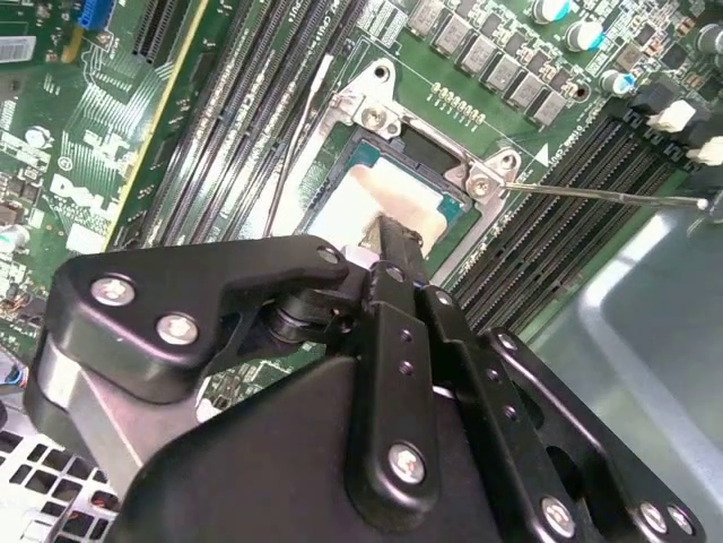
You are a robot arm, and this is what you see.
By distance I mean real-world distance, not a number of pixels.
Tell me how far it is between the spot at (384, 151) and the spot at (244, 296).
Looks like 92 mm.
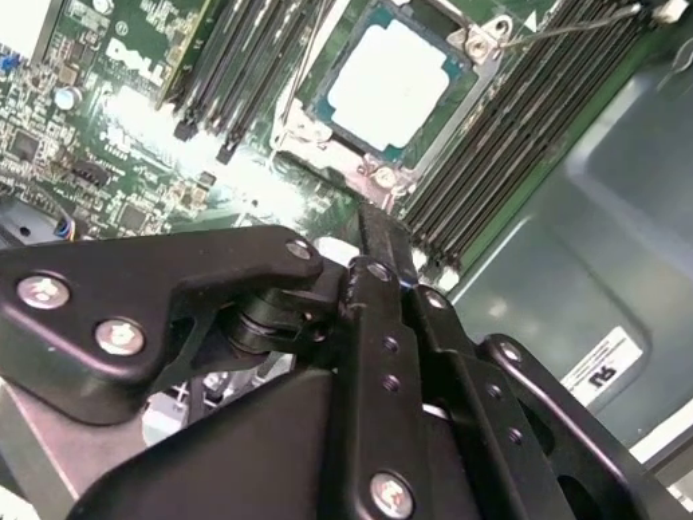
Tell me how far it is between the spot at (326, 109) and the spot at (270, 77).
Looks like 29 mm.
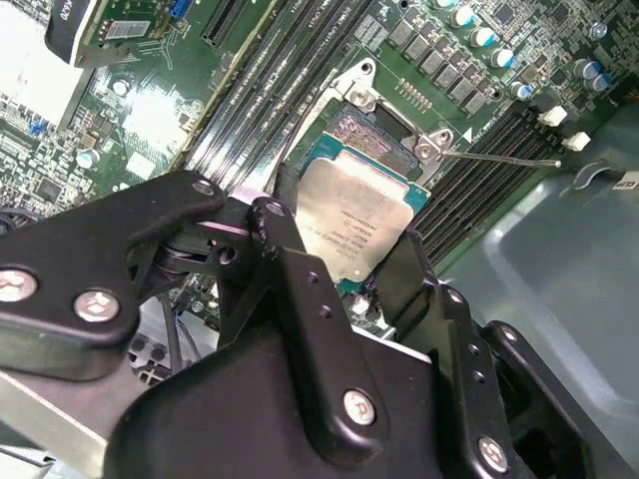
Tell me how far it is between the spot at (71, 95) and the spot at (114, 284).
Looks like 177 mm.
